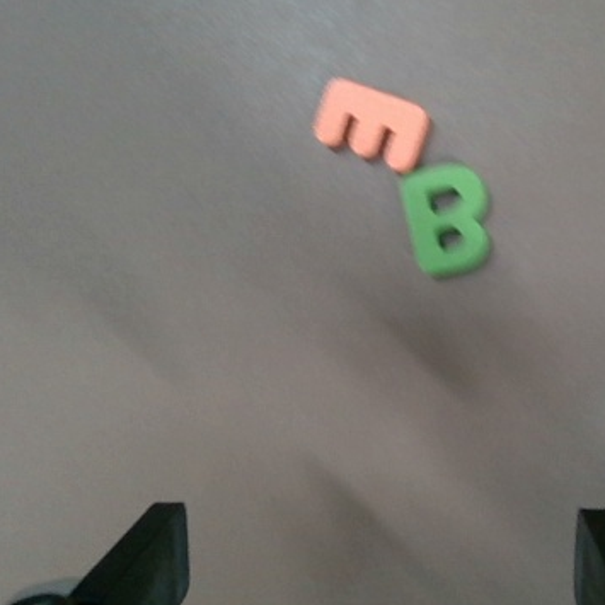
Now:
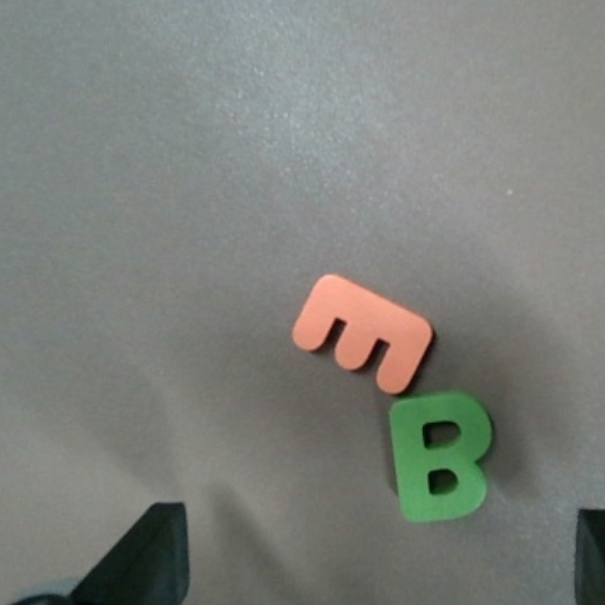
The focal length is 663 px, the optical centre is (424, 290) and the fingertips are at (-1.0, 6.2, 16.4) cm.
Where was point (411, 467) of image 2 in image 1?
[423, 231]
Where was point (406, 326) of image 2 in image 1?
[407, 115]
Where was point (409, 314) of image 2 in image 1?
[409, 105]
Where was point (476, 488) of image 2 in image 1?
[479, 243]
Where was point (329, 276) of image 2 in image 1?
[338, 80]
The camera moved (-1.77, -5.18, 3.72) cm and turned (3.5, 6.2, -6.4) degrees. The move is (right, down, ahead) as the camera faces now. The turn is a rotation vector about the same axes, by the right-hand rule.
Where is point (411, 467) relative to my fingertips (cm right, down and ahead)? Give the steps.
In image 1: (423, 231)
Lens distortion: small
With the camera's turn undone = (423, 231) rotated by (-3.5, -6.2, 6.4) degrees = (356, 268)
Parallax in y = 268 - 467 = -199 px
Pixels from centre = 268 - 290 = -22 px
Depth = (focal length * move down - pixels from centre * move ahead) / parallax = (663 * (-5.18) - (-22) * 3.72) / (-199) = (-3434.34 - (-81.84)) / (-199) = -3352.5 / (-199) = 16.8 cm
Right of the camera = (x - centre x) * depth / focal length = (411 - 424) * 16.8 / 663 = -0.3 cm
Down from the camera = (y - centre y) * depth / focal length = (467 - 290) * 16.8 / 663 = 4.5 cm
Offset = (right, down, depth) - fingertips = (-0.3, 4.5, 16.8) - (-1.0, 6.2, 16.4) = (0.7, -1.7, 0.4) cm
Is that point where the fingertips would close? maybe
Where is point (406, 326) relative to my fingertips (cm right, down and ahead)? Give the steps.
In image 1: (407, 115)
Lens distortion: small
With the camera's turn undone = (407, 115) rotated by (-3.5, -6.2, 6.4) degrees = (353, 152)
Parallax in y = 152 - 326 = -174 px
Pixels from centre = 152 - 290 = -138 px
Depth = (focal length * move down - pixels from centre * move ahead) / parallax = (663 * (-5.18) - (-138) * 3.72) / (-174) = (-3434.34 - (-513.36)) / (-174) = -2920.98 / (-174) = 16.8 cm
Right of the camera = (x - centre x) * depth / focal length = (406 - 424) * 16.8 / 663 = -0.5 cm
Down from the camera = (y - centre y) * depth / focal length = (326 - 290) * 16.8 / 663 = 0.9 cm
Offset = (right, down, depth) - fingertips = (-0.5, 0.9, 16.8) - (-1.0, 6.2, 16.4) = (0.5, -5.3, 0.4) cm
Is that point where the fingertips would close? no
